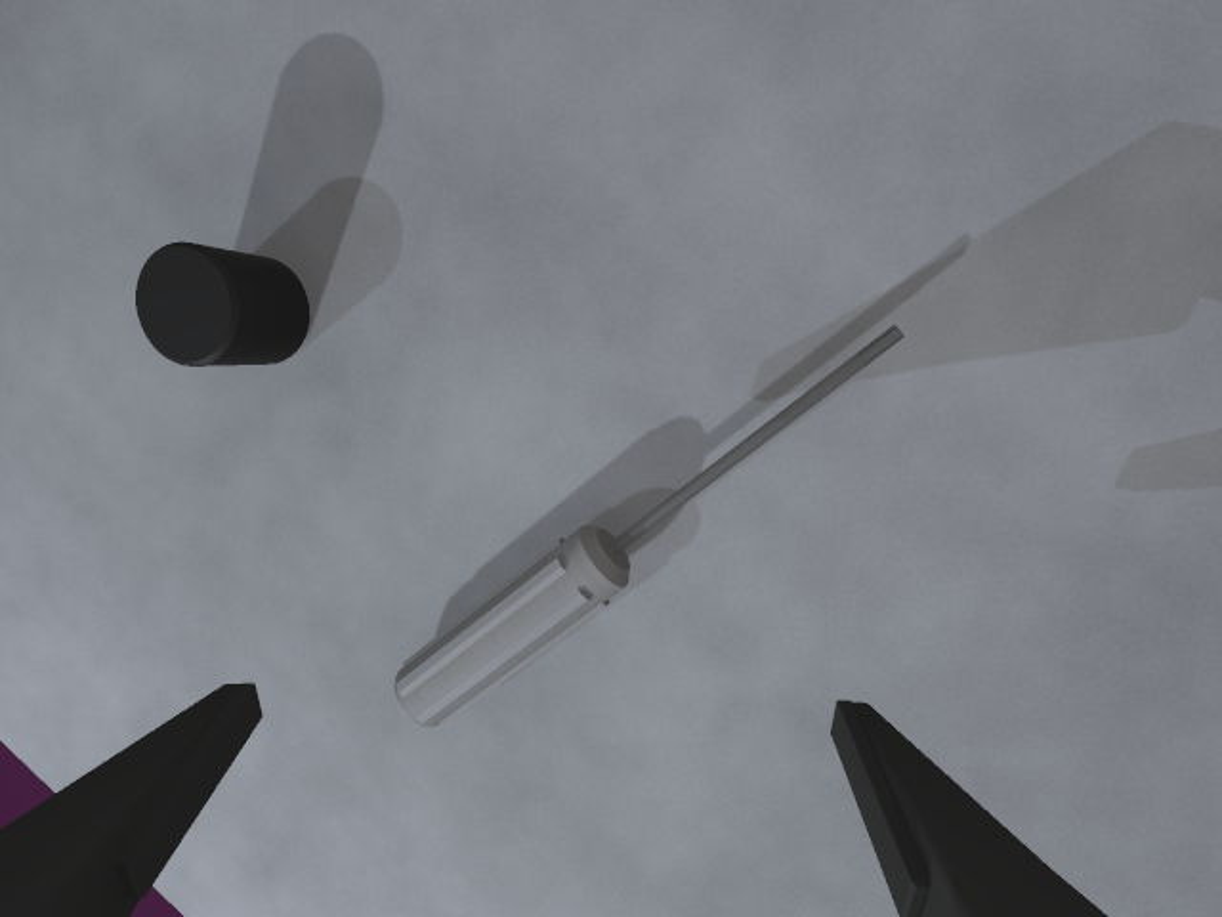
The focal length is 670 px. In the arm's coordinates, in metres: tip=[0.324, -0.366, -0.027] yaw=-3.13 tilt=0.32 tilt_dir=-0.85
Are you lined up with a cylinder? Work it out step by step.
Cylinder: at (220, 306)
Going straight down, the gripper lands at: (612, 596)
Offset right in the picture: about -0.094 m
Offset up in the picture: about 0.069 m
Picture right, in the arm's axes = (cos(yaw), sin(yaw)) = (cos(-3.13), sin(-3.13)) = (-1.000, -0.012)
Picture up, in the arm's axes = (-sin(yaw), cos(yaw)) = (0.012, -1.000)
Move = offset right * picture right + offset up * picture up = -0.094 * (-1.000, -0.012) + 0.069 * (0.012, -1.000) = (0.095, -0.068) m
Goal = tip + move = (0.324, -0.366) + (0.095, -0.068) = (0.419, -0.434) m
Length of the move = sqrt(0.095^2 + (-0.068)^2) = 0.117 m
Lined up (within 0.02 m)? 0.117 >= 0.02, so no
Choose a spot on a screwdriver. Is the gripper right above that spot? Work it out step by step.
Screwdriver: at (564, 585)
Going straight down, the gripper lands at: (612, 596)
Offset right in the picture: about -0.010 m
Offset up in the picture: about 0.005 m
Picture right, in the arm's axes = (cos(yaw), sin(yaw)) = (cos(-3.13), sin(-3.13)) = (-1.000, -0.012)
Picture up, in the arm's axes = (-sin(yaw), cos(yaw)) = (0.012, -1.000)
Move = offset right * picture right + offset up * picture up = -0.010 * (-1.000, -0.012) + 0.005 * (0.012, -1.000) = (0.010, -0.005) m
Goal = tip + move = (0.324, -0.366) + (0.010, -0.005) = (0.334, -0.371) m
Length of the move = sqrt(0.010^2 + (-0.005)^2) = 0.011 m
Lined up (within 0.02 m)? 0.011 < 0.02, so yes
